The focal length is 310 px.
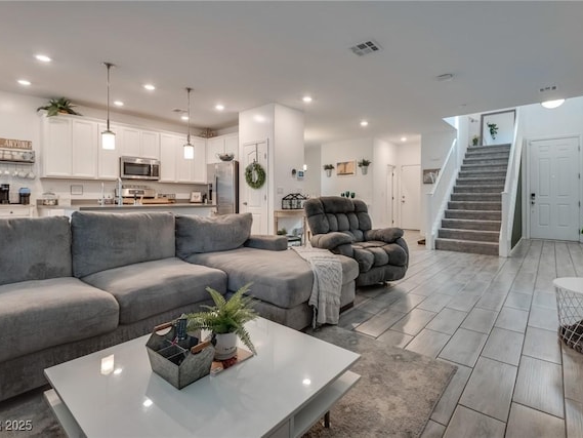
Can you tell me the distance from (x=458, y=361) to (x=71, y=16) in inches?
167

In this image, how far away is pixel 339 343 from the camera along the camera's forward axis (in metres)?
2.22

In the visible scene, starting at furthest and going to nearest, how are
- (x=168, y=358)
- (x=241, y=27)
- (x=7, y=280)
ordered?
(x=241, y=27), (x=7, y=280), (x=168, y=358)

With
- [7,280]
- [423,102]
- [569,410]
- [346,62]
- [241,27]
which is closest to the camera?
[569,410]

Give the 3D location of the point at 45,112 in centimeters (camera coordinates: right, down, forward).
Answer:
(-389, -169, 502)

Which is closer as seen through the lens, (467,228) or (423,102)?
(423,102)

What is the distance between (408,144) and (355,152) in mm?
2028

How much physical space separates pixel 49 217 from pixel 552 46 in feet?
16.4

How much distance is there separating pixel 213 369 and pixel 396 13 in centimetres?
309

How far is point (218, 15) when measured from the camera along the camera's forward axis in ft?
9.20

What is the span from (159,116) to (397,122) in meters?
5.00

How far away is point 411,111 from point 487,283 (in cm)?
357

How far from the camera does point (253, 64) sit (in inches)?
150

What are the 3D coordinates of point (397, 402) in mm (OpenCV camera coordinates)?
(548, 947, 1567)

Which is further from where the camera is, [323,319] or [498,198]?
[498,198]

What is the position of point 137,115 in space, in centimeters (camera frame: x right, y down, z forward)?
(-303, -205, 619)

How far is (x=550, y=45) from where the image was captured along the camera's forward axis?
317 centimetres

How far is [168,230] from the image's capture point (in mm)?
2941

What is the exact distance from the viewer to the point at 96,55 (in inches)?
143

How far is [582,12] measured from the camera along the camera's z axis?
2.61 metres

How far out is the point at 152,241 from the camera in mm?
2790

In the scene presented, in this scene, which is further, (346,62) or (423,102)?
(423,102)

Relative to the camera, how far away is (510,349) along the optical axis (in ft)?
6.90
